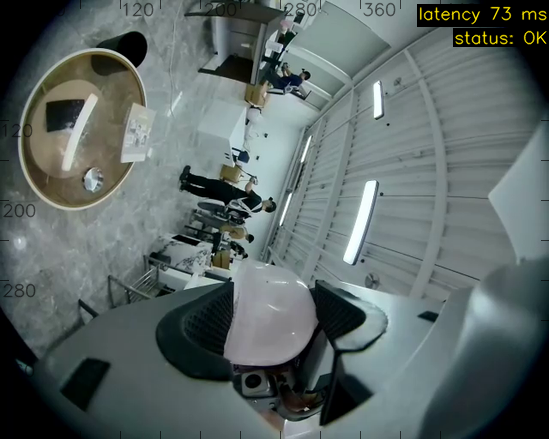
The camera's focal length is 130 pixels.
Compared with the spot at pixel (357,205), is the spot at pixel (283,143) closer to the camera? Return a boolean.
false

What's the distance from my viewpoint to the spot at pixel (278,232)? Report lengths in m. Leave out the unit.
5.24

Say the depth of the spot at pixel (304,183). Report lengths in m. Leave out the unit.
4.35

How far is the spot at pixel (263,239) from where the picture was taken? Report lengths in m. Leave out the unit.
5.32

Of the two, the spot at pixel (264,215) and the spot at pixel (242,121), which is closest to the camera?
spot at pixel (242,121)

